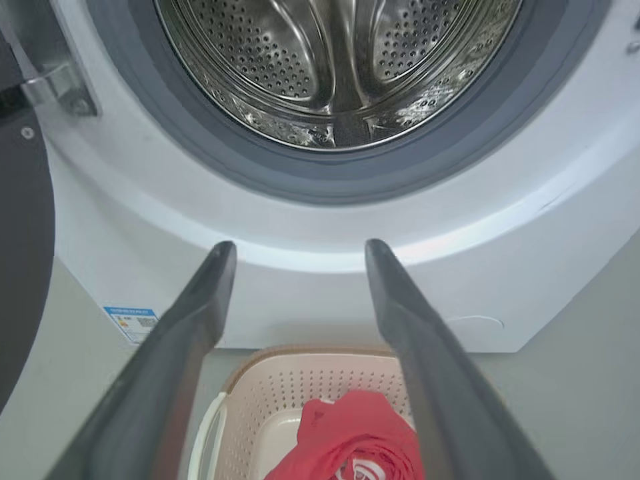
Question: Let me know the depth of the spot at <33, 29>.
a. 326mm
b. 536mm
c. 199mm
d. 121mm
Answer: c

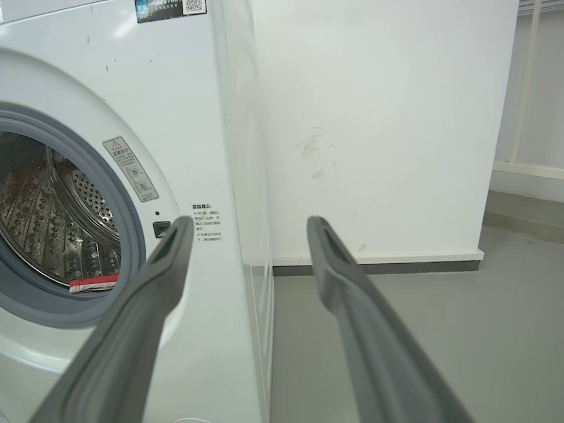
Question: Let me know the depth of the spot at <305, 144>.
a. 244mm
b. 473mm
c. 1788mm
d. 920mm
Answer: d

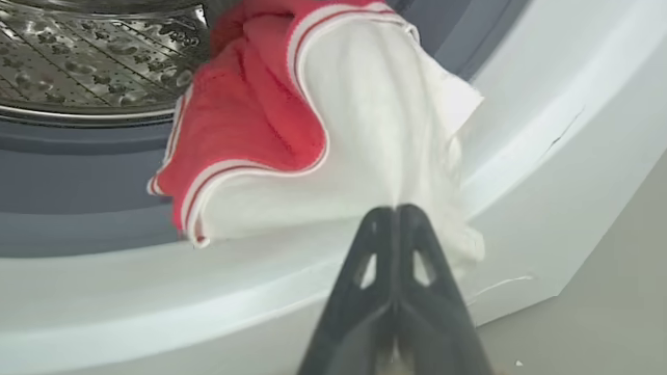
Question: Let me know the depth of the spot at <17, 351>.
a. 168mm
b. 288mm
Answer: b

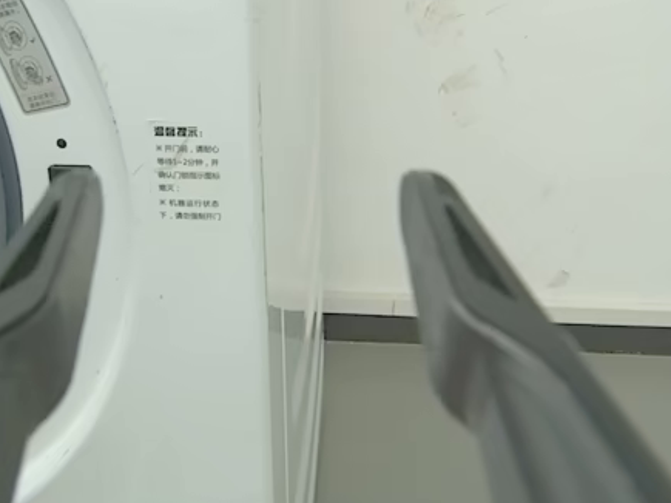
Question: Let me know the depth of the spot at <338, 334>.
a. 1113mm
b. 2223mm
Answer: a

